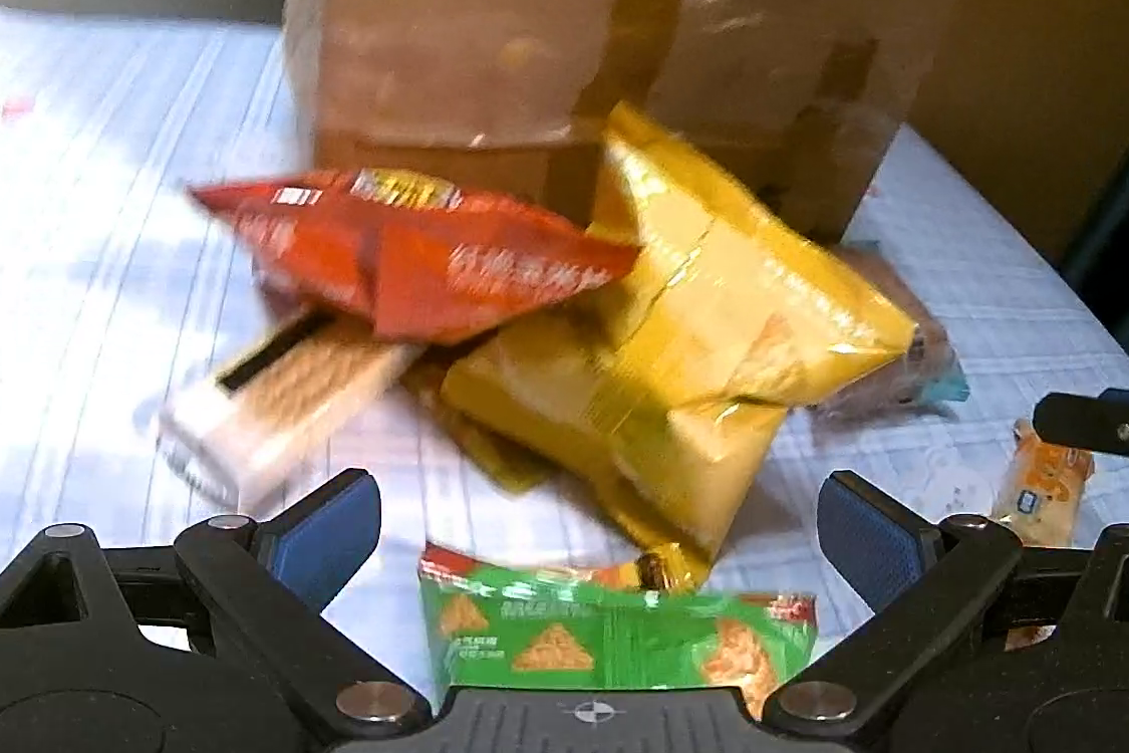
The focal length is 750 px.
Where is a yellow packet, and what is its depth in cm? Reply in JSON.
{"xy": [662, 383], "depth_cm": 22.2}
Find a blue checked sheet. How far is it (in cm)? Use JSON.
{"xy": [16, 278], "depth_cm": 26.6}
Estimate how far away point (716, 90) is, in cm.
31.2
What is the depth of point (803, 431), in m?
0.341
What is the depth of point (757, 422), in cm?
23.6
